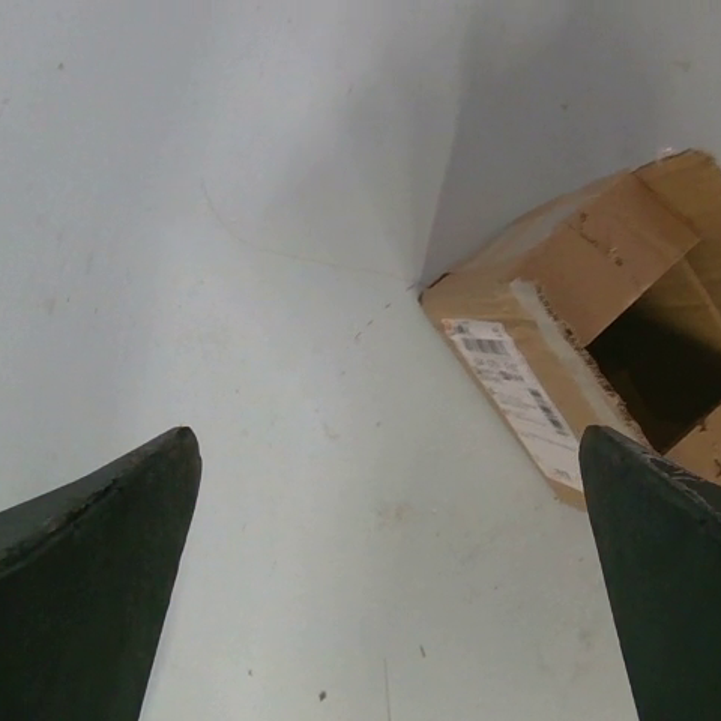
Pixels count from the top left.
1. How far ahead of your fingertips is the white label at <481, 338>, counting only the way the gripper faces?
15.9cm
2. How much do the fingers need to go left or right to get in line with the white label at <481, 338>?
4.9cm to the right
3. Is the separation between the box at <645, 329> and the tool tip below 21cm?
nope
